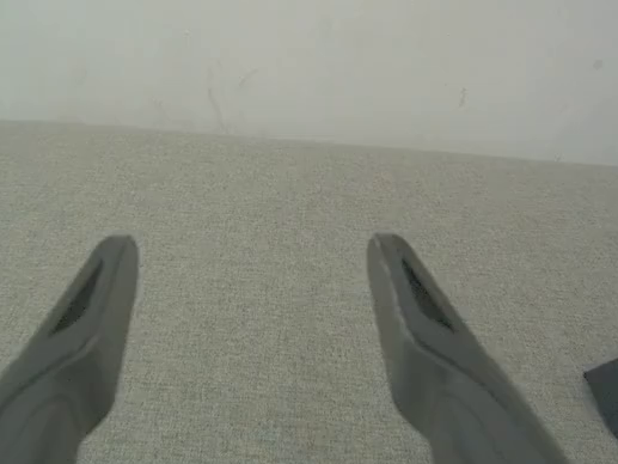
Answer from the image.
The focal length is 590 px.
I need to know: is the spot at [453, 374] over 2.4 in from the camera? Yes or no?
Yes.
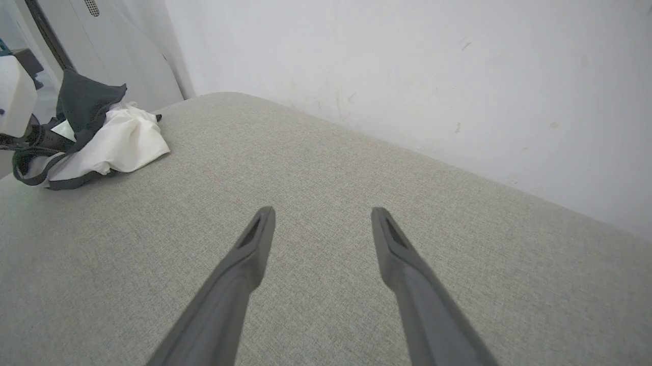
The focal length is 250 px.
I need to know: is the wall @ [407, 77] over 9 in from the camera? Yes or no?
Yes.
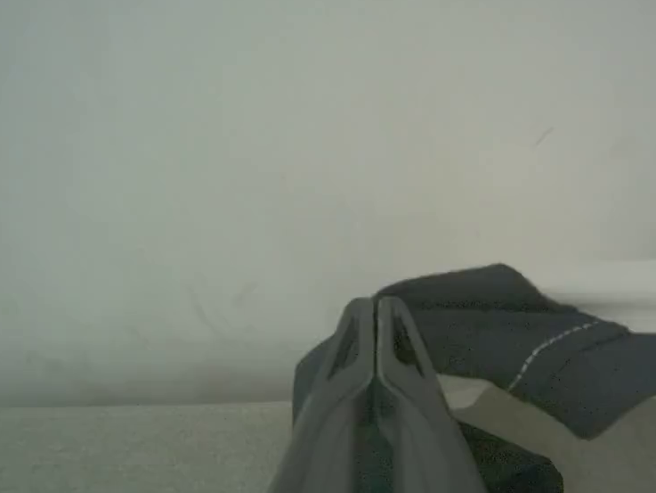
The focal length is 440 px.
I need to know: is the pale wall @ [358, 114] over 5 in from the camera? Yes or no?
Yes.
